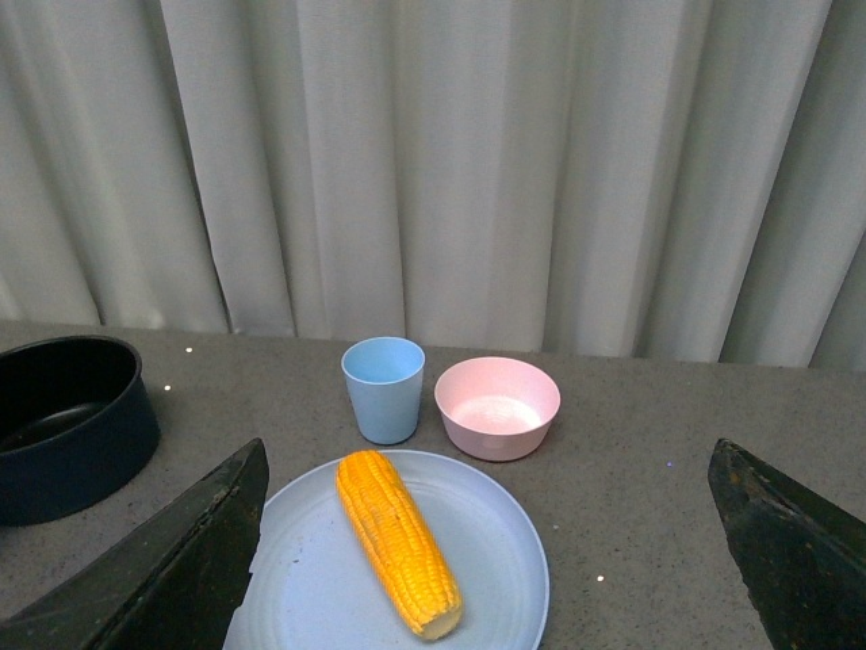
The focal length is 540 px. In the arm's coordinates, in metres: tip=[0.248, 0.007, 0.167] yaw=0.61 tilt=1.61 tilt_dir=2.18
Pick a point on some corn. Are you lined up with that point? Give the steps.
Corn: pixel (398, 542)
Going straight down, the gripper lands: below the picture
Offset right in the picture ~ -0.038 m
Offset up in the picture ~ 0.179 m
Picture right, in the arm's axes = (cos(yaw), sin(yaw)) = (cos(0.61), sin(0.61)) = (0.820, 0.573)
Picture up, in the arm's axes = (-sin(yaw), cos(yaw)) = (-0.573, 0.820)
Move = offset right * picture right + offset up * picture up = -0.038 * (0.820, 0.573) + 0.179 * (-0.573, 0.820) = (-0.134, 0.125) m
Goal = tip + move = (0.248, 0.007) + (-0.134, 0.125) = (0.114, 0.132) m
Distance to move = sqrt((-0.134)**2 + 0.125**2) = 0.183 m
Lined up (within 0.02 m)? 0.183 >= 0.02, so no
